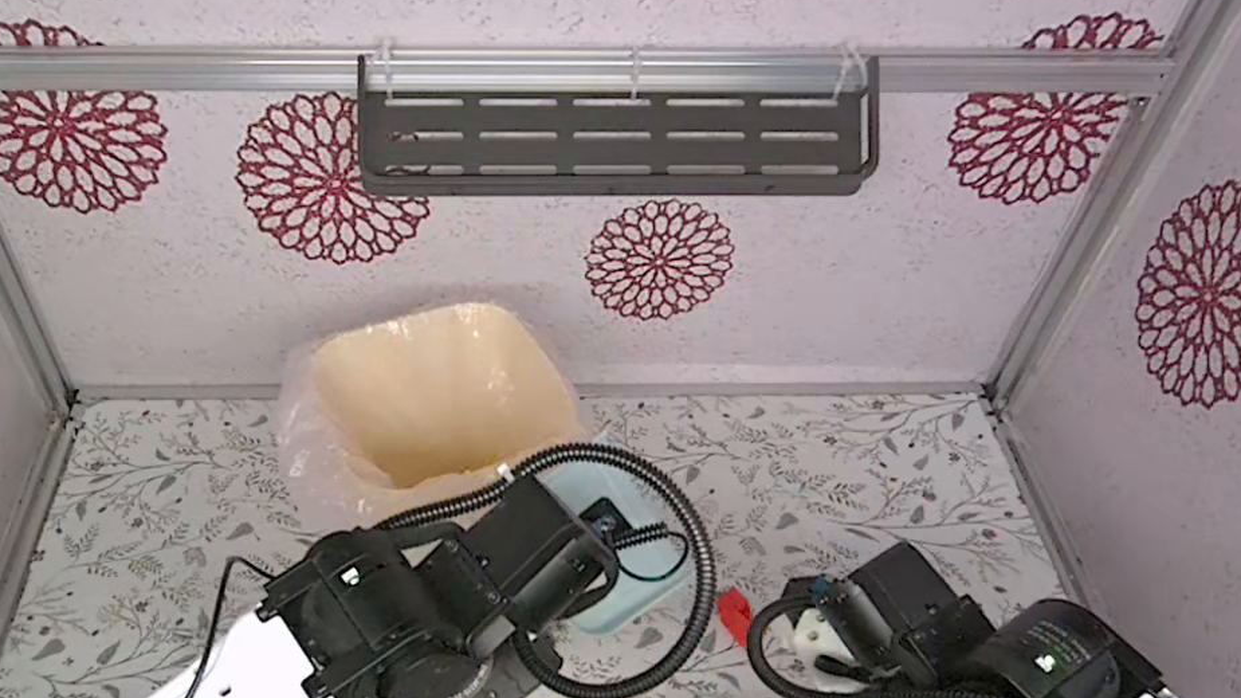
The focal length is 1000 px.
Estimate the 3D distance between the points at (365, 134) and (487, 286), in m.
0.293
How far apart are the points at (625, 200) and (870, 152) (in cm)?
26.1
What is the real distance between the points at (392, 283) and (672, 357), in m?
0.364
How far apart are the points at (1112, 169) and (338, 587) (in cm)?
99.0
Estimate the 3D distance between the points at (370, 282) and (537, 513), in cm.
73.4
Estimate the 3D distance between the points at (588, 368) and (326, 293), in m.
0.337
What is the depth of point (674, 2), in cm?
91.5
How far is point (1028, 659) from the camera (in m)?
0.488
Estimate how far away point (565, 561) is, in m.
0.501
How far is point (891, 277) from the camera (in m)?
1.166
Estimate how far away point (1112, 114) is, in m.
1.004
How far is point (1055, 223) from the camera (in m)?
1.105
